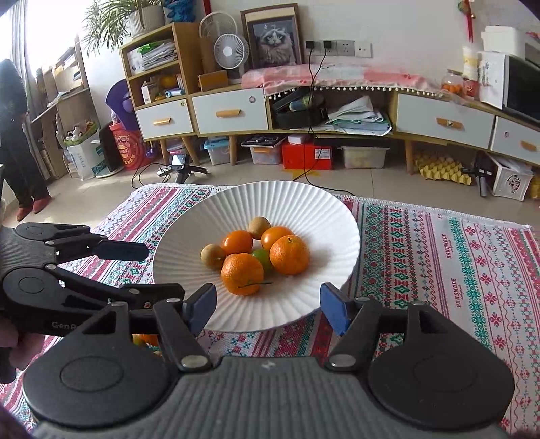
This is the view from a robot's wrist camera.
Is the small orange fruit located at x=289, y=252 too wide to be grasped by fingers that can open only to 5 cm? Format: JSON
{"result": false}
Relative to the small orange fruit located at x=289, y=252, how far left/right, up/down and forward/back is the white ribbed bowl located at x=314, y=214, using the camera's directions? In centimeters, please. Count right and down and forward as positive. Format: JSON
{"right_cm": 3.2, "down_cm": -3.7, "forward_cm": 5.8}
